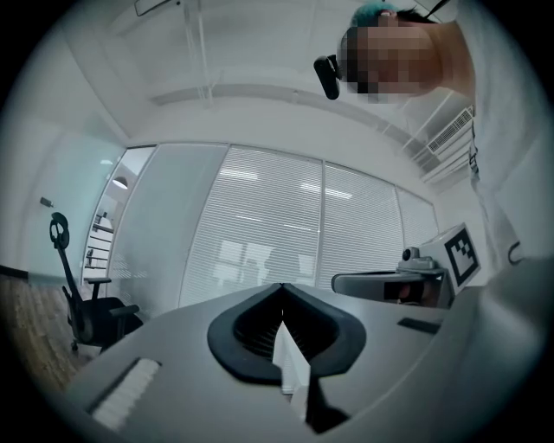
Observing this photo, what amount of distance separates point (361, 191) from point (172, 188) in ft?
6.93

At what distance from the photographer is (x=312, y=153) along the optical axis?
1413 mm

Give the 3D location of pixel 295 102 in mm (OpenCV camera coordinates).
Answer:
(287, -1996, 1744)

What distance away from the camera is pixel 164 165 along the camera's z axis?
1.24 m

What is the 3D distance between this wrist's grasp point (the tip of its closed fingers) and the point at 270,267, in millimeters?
979

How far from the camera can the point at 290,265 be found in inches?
41.31

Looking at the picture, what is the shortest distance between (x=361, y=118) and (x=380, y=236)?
2043mm

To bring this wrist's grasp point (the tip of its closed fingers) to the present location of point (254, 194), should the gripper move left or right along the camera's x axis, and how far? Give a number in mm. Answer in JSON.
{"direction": "left", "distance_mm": 233}

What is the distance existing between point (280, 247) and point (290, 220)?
0.27 metres

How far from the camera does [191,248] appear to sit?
100.5cm

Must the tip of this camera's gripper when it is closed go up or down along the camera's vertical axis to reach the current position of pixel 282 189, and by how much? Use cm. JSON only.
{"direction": "up", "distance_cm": 35.7}

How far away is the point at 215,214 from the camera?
112.0 cm

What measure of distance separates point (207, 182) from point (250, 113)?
4.102 feet

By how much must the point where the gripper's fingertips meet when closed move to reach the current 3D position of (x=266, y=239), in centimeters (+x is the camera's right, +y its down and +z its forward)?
(-11.3, 10.4, 98.8)

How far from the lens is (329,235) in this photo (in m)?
1.16

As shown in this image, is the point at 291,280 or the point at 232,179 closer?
the point at 291,280

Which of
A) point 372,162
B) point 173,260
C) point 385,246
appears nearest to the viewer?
point 173,260

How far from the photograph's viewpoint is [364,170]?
143.0cm

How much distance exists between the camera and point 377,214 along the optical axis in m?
1.29

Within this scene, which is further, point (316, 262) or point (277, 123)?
point (277, 123)

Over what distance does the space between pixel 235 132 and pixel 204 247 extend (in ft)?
4.59

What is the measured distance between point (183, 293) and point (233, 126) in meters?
1.96

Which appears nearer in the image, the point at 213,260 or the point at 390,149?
the point at 213,260

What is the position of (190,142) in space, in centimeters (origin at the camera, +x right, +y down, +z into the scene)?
(-113.6, -102.0, 135.6)

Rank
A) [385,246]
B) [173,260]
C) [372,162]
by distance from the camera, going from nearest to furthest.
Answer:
[173,260] → [385,246] → [372,162]

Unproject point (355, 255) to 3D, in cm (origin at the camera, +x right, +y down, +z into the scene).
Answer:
(73.5, 33.5, 112.4)

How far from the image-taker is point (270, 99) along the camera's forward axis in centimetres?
171.0
